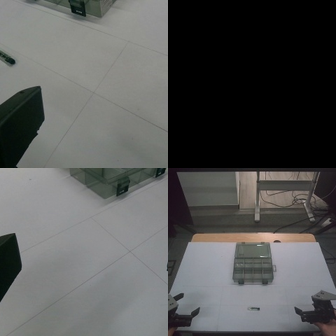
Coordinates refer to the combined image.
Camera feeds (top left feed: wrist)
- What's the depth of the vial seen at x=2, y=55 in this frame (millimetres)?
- 242 millimetres
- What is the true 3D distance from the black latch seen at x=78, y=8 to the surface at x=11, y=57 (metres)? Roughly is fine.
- 0.13 metres
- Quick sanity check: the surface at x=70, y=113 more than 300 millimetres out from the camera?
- No
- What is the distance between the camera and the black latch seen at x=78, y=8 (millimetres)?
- 242 millimetres
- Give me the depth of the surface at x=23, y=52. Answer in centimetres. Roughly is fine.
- 24 centimetres
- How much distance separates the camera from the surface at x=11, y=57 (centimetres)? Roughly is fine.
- 24 centimetres
